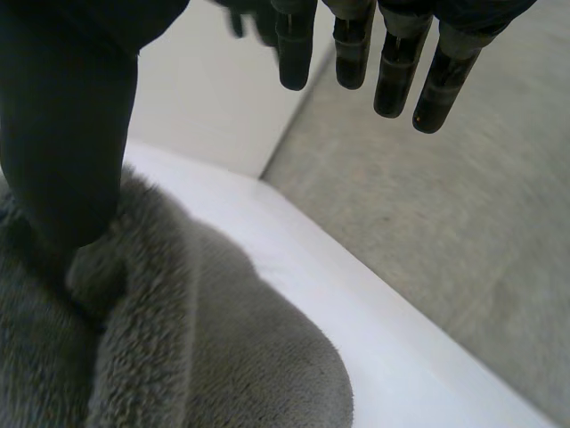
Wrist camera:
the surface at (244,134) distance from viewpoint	0.84 meters.
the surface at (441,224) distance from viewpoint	0.59 meters.
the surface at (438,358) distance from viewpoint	0.48 meters.
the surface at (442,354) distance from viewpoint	0.49 meters.
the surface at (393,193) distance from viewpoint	0.63 meters.
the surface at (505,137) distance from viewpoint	0.54 meters.
